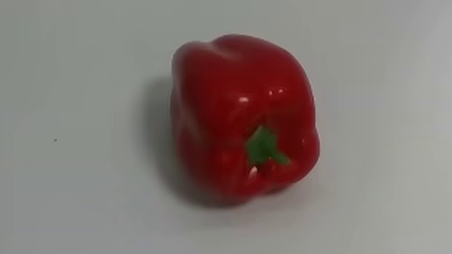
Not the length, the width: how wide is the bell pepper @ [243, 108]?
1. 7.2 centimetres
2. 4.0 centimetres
1.
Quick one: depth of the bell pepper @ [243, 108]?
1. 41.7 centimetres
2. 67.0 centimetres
1.
